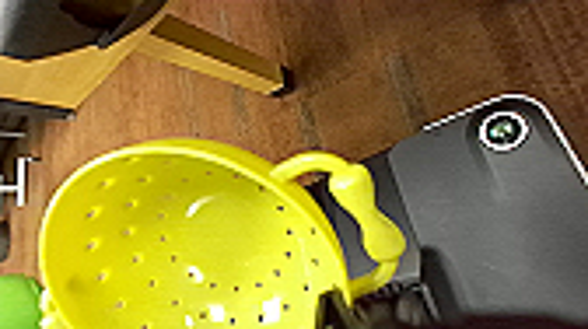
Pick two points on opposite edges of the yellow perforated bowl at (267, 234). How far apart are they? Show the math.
Real span ≈ 16.8 cm
Edges: (43, 234), (397, 234)
Apparent span = 397 − 43 = 354 px
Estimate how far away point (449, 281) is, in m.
0.456
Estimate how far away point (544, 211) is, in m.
0.408
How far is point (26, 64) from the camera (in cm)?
40.1
